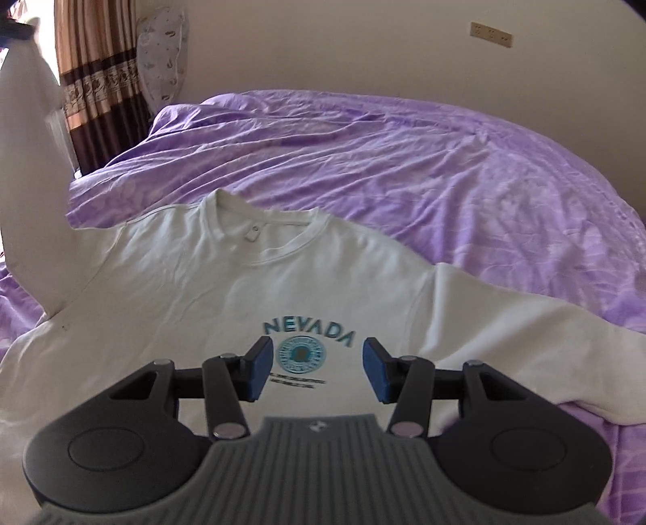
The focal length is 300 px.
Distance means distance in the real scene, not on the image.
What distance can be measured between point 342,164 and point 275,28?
1.457 meters

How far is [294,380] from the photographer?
0.939ft

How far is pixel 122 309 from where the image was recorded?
323 millimetres

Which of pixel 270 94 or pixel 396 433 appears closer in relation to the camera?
pixel 396 433

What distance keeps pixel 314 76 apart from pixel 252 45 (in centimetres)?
44.4

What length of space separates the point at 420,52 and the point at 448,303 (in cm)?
162.7

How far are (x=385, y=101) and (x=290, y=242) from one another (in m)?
0.773

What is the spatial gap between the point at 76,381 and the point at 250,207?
0.357 meters

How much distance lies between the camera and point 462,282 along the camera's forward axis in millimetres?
351

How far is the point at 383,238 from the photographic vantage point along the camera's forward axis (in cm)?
41.8

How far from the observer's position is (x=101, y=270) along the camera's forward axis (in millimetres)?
368

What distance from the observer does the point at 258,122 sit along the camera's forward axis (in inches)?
26.99

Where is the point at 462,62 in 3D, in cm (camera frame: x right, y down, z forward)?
(81.2, -117.5, 124.5)

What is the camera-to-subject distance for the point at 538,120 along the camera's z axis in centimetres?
128.7

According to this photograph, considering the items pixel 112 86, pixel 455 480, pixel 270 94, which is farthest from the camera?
pixel 112 86

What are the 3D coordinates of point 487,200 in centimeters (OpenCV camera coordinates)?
(30.7, -13.2, 47.5)

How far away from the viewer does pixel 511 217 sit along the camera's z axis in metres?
0.441

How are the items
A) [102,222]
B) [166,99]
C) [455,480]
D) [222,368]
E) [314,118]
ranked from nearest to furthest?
[455,480] → [222,368] → [102,222] → [314,118] → [166,99]

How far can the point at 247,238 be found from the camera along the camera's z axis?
0.423 metres

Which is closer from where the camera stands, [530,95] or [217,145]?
[217,145]

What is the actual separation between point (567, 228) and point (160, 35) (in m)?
2.141

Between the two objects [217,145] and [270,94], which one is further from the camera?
[270,94]

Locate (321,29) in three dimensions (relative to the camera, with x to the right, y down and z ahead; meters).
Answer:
(0.023, -1.376, 1.306)
